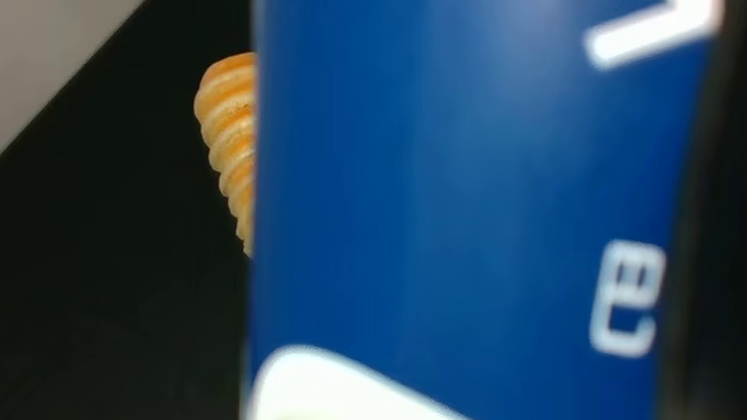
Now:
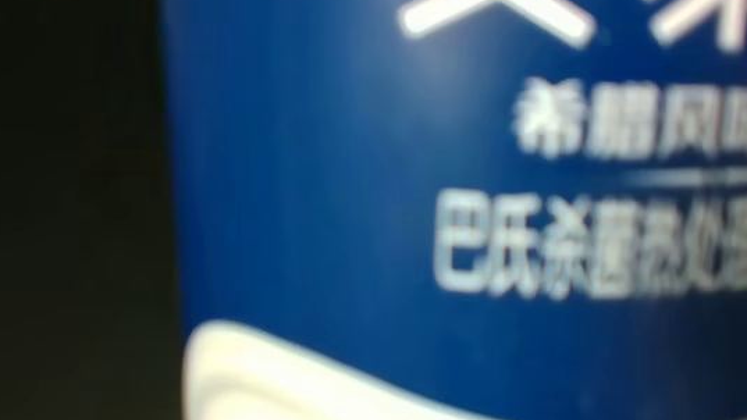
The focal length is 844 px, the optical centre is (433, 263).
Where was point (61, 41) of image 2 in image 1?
[127, 229]
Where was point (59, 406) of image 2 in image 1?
out of view
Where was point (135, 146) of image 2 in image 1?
[192, 295]
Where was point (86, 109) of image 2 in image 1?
[152, 275]
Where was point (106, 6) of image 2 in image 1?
[156, 196]
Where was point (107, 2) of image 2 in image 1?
[157, 192]
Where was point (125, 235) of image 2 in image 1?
[194, 364]
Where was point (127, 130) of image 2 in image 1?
[184, 284]
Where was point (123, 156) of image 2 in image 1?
[184, 304]
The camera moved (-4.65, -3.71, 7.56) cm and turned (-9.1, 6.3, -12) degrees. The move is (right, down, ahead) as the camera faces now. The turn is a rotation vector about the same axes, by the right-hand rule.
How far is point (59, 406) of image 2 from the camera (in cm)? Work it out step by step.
Match in image 1: out of view, so can't triangulate
Estimated depth ≈ 33.5 cm
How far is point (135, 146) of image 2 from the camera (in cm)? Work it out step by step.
Match in image 1: (192, 295)
Lens distortion: small
Without the rotation = (192, 295) rotated by (9.1, -6.3, 12) degrees = (98, 96)
Parallax in y = 96 - 146 = -50 px
Pixels from centre = 96 - 263 = -167 px
Depth = (focal length * move down - pixels from centre * move ahead) / parallax = (844 * (-3.71) - (-167) * 7.56) / (-50) = (-3131.24 - (-1262.52)) / (-50) = -1868.72 / (-50) = 37.4 cm
